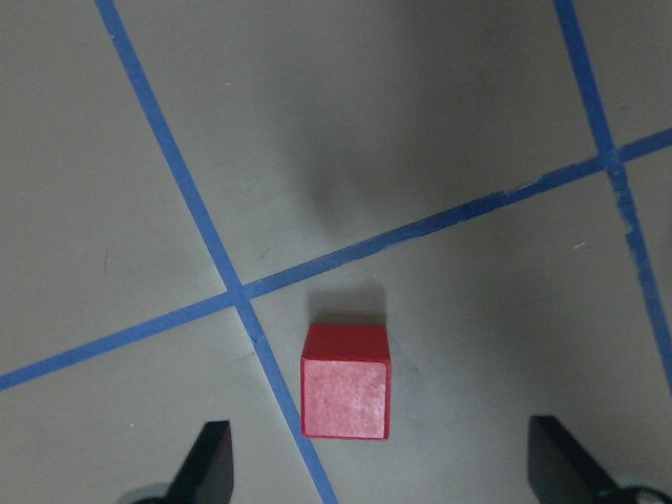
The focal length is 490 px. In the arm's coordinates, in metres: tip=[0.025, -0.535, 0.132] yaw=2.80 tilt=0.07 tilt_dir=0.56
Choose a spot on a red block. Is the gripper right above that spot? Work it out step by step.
Red block: pixel (347, 368)
Where the gripper would land: (370, 305)
Gap right in the picture ≈ -0.014 m
Gap up in the picture ≈ -0.022 m
Picture right, in the arm's axes = (cos(yaw), sin(yaw)) = (cos(2.80), sin(2.80)) = (-0.942, 0.335)
Picture up, in the arm's axes = (-sin(yaw), cos(yaw)) = (-0.335, -0.942)
Move = gap right × picture right + gap up × picture up = -0.014 × (-0.942, 0.335) + (-0.022) × (-0.335, -0.942) = (0.021, 0.016) m
Target = tip + move = (0.025, -0.535) + (0.021, 0.016) = (0.046, -0.519) m
Length of the move = √(0.021² + 0.016²) = 0.026 m
Lined up (within 0.02 m)? 0.026 ≥ 0.02, so no
